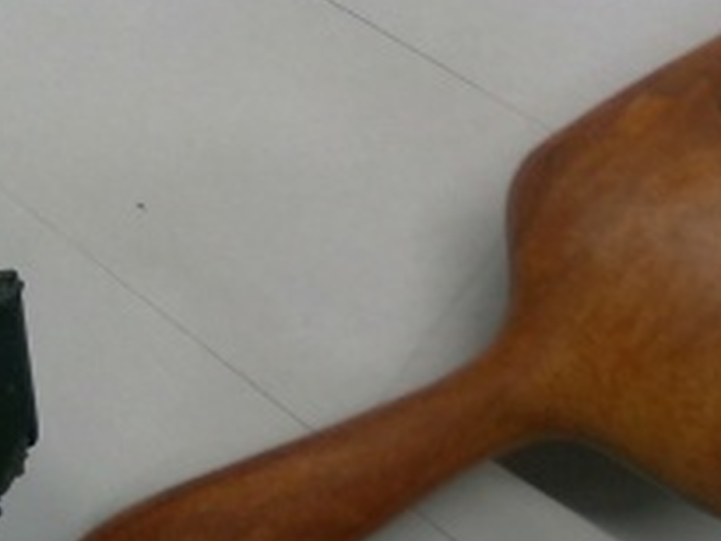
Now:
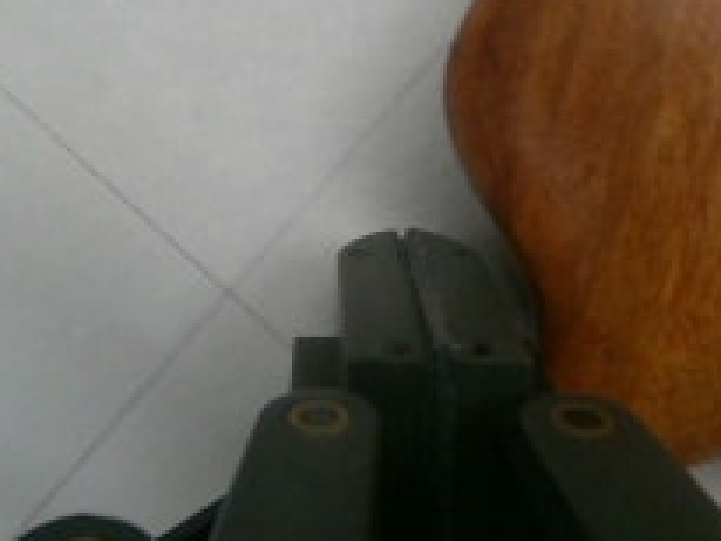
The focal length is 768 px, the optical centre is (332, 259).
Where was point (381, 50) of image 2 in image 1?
[437, 271]
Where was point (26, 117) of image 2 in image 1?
[178, 330]
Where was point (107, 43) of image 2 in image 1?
[236, 274]
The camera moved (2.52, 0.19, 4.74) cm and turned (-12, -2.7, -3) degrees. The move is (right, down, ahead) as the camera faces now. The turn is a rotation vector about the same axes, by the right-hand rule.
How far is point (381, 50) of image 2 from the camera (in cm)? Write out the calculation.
In image 1: (437, 271)
Lens distortion: small
With the camera's turn undone = (437, 271) rotated by (12, 2.7, 3) degrees = (480, 114)
Shift in x = 480 - 381 = 99 px
Pixels from centre = 480 - 332 = 148 px
Depth = (focal length × move right - pixels from centre × move ahead) / shift = (768 × 2.52 - 148 × 4.74) / 99 = (1935.36 - 701.52) / 99 = 1233.84 / 99 = 12.5 cm
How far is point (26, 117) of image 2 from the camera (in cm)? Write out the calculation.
In image 1: (178, 330)
Lens distortion: small
With the camera's turn undone = (178, 330) rotated by (12, 2.7, 3) degrees = (216, 161)
Shift in x = 216 - 26 = 190 px
Pixels from centre = 216 - 332 = -116 px
Depth = (focal length × move right - pixels from centre × move ahead) / shift = (768 × 2.52 - (-116) × 4.74) / 190 = (1935.36 - (-549.84)) / 190 = 2485.2 / 190 = 13.1 cm
